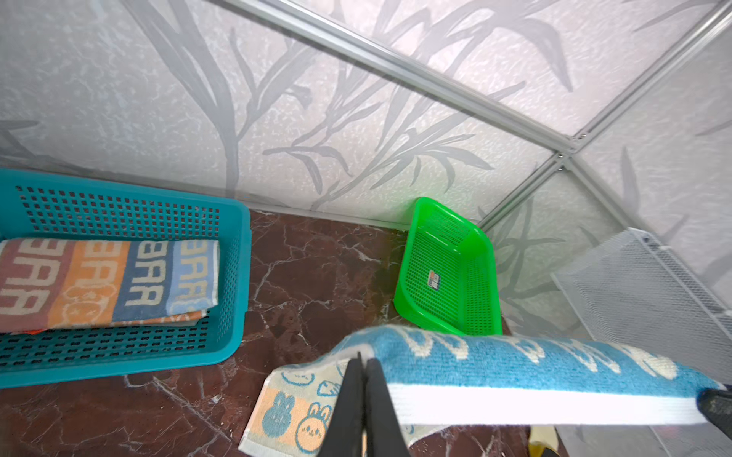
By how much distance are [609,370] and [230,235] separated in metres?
0.537

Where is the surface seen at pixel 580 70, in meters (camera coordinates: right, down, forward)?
(0.468, -0.320, 0.558)

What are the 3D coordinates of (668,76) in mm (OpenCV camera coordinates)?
(673, -313, 568)

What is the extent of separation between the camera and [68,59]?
14.75 inches

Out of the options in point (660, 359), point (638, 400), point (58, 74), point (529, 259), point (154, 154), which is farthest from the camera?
point (529, 259)

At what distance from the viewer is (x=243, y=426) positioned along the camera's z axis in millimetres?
383

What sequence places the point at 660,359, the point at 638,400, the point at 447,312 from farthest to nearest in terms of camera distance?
1. the point at 447,312
2. the point at 660,359
3. the point at 638,400

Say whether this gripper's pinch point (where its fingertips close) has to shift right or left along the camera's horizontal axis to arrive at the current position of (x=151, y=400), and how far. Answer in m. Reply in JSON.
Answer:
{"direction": "left", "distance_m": 0.297}

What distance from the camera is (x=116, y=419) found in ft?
1.102

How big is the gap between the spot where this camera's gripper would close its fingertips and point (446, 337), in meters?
0.054

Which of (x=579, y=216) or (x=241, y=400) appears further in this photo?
(x=579, y=216)

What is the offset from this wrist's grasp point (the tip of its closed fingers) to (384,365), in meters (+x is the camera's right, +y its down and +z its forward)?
(0.009, 0.001, 0.009)

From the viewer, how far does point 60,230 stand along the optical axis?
1.345 ft

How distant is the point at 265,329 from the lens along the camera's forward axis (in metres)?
0.472

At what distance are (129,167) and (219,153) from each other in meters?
0.175

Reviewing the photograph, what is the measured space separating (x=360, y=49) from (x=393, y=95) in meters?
0.117

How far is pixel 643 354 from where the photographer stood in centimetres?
18.1

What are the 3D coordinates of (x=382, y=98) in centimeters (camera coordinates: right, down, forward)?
(3.6, -24.3, 51.8)

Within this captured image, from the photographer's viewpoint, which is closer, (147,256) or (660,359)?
(660,359)

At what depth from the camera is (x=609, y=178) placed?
64.6cm

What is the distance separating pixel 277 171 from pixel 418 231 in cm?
44.8

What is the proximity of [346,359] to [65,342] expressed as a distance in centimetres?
48.1

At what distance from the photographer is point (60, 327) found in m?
0.339

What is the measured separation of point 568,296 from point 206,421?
739 millimetres

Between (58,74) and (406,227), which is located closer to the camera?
(58,74)

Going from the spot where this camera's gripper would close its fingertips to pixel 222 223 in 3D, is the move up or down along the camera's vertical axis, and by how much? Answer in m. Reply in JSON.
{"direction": "up", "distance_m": 0.058}

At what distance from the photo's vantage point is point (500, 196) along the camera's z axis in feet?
2.789
